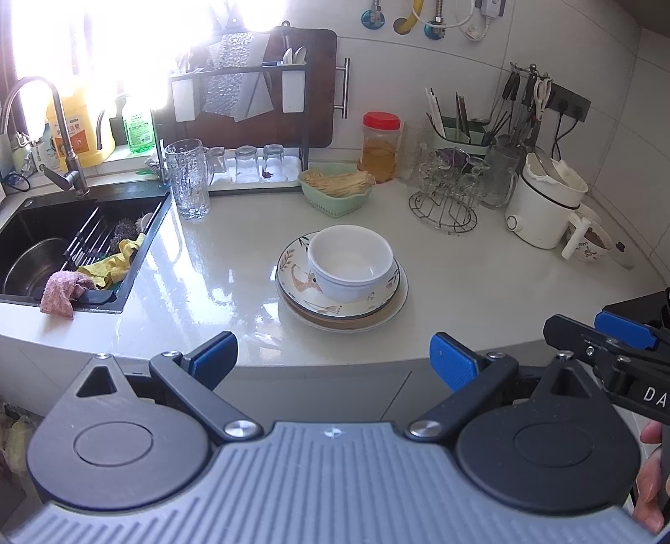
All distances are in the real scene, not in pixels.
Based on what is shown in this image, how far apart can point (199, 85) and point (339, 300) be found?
49.1cm

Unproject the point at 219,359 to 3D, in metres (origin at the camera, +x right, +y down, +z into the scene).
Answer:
(-0.046, 0.039, 0.116)

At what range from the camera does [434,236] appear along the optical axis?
2.057ft

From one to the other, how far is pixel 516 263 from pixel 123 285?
770 mm

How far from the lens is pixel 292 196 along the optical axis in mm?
690

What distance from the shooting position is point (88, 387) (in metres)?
0.066

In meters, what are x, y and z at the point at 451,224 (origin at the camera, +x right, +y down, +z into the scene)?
(0.262, -0.086, 0.664)

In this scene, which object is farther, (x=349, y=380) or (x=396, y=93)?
(x=396, y=93)

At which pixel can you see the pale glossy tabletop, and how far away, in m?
(482, 268), 0.567 m

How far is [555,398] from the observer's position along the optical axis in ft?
0.197

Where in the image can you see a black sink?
(37, 233)

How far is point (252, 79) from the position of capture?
1.705ft

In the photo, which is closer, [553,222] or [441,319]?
[441,319]

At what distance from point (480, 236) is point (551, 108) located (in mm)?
561

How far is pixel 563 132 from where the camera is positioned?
0.774 meters

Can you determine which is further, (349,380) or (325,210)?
(325,210)

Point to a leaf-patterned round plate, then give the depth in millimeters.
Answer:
[295,276], 476 millimeters

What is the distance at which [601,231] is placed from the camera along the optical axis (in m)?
0.618

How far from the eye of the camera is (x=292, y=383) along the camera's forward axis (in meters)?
0.420

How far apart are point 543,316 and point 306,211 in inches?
20.49
